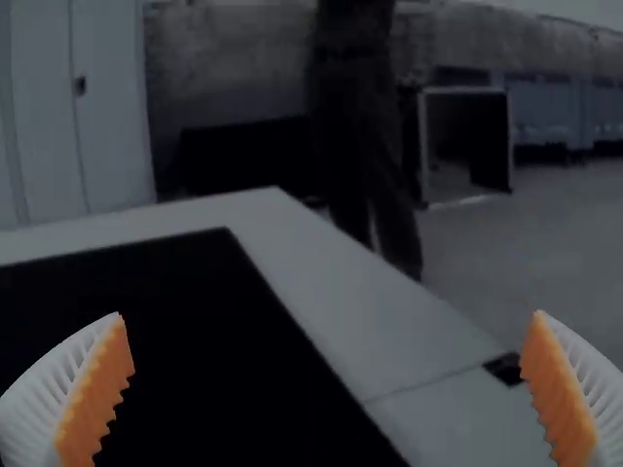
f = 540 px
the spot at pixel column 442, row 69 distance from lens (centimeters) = 424.0
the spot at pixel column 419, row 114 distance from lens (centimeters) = 353.1
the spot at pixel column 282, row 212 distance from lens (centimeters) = 100.7
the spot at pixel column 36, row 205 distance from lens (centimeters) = 314.1
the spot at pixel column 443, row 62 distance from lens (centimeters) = 422.7
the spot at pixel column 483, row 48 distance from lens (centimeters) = 428.4
